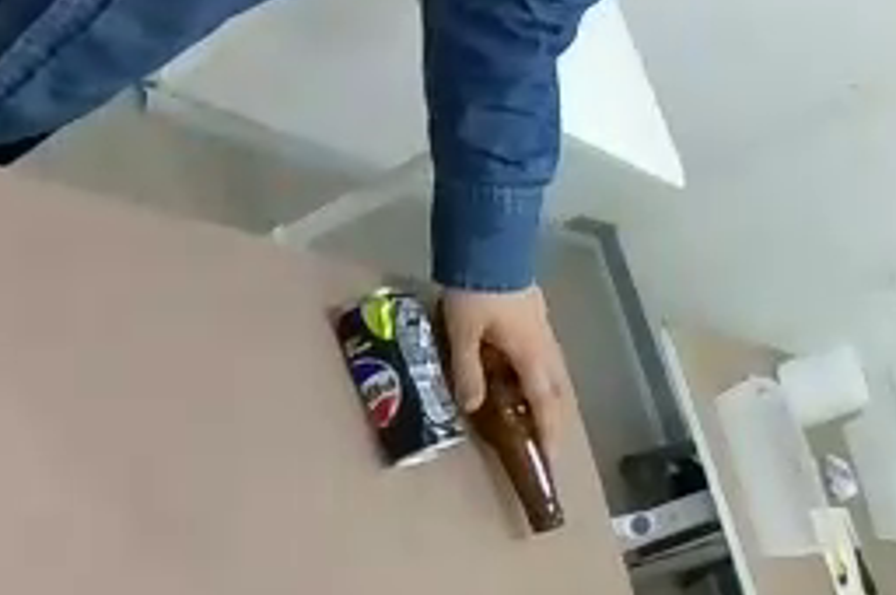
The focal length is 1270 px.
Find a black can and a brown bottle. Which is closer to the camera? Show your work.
Black can: at (386, 330), depth ≈ 81.5 cm
Brown bottle: at (502, 421), depth ≈ 93.2 cm
Depths: 81.5 < 93.2
Answer: black can
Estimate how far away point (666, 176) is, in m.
1.63
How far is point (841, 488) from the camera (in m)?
2.40
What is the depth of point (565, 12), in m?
0.78
